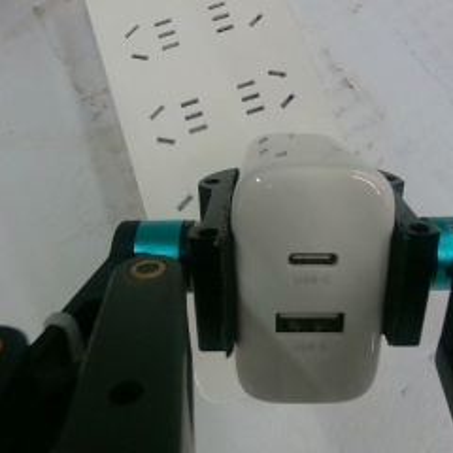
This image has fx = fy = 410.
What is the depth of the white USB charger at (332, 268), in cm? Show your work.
True size: about 3.1 cm
Opposite edges: (238, 268), (387, 268)
Apparent size = 387 - 238 = 149 px
Depth = focal length * true size / apparent size = 410 * 3.1 / 149 = 8.5 cm
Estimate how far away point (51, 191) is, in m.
0.198
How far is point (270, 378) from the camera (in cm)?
9.4
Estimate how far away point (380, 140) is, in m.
0.200
